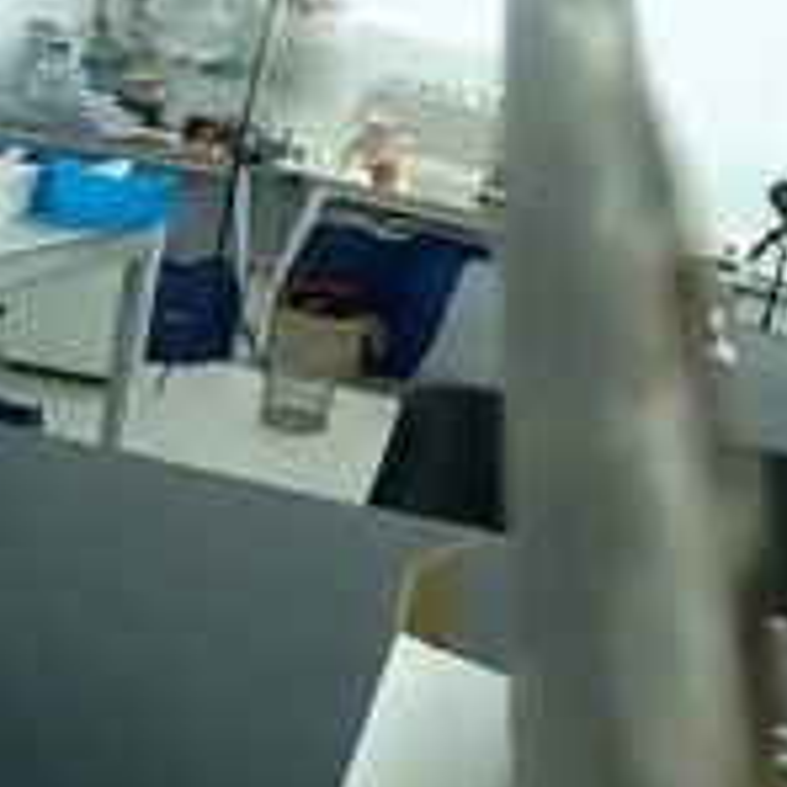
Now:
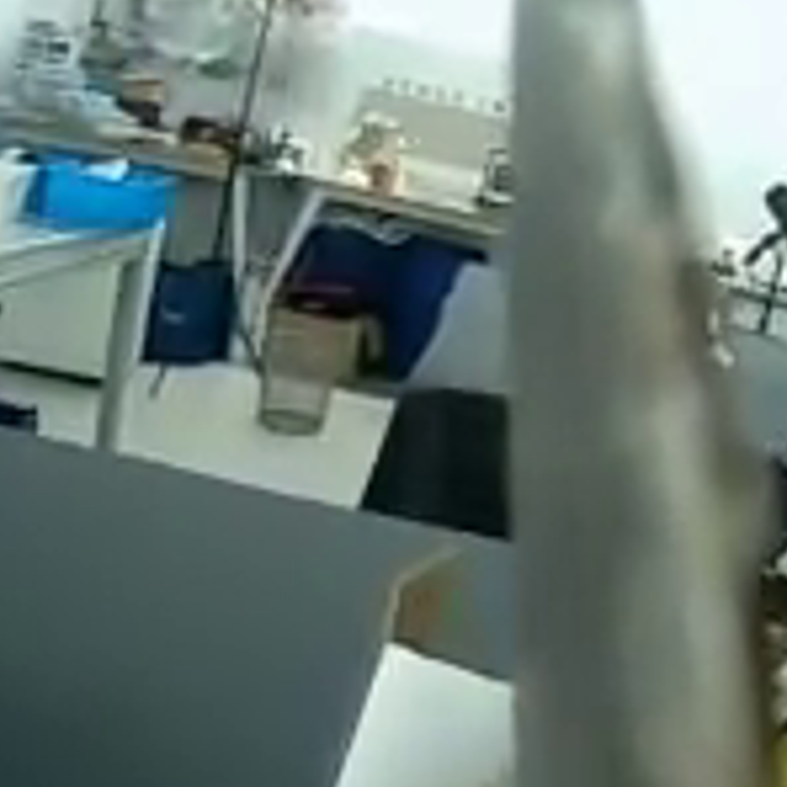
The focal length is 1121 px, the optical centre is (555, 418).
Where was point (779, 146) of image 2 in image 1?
[781, 142]
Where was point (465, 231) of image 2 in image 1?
[468, 229]
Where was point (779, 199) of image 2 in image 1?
[781, 195]
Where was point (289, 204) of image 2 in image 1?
[292, 203]
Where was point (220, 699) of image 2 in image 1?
[234, 695]
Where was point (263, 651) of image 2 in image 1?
[275, 647]
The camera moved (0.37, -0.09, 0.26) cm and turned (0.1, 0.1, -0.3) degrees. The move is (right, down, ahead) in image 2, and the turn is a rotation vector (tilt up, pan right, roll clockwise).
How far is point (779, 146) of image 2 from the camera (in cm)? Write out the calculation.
Same point in image 1: (781, 142)
Lens distortion: too large to triangulate
Depth by eye ≈ 469.5 cm
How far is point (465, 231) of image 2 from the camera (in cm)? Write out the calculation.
Same point in image 1: (468, 229)
Lens distortion: small
With the camera's turn undone = (468, 229) rotated by (-0.1, -0.1, 0.3) degrees = (467, 231)
Shift in x = 467 − 465 = 2 px, too small to triangulate
Depth by eye ≈ 423.4 cm
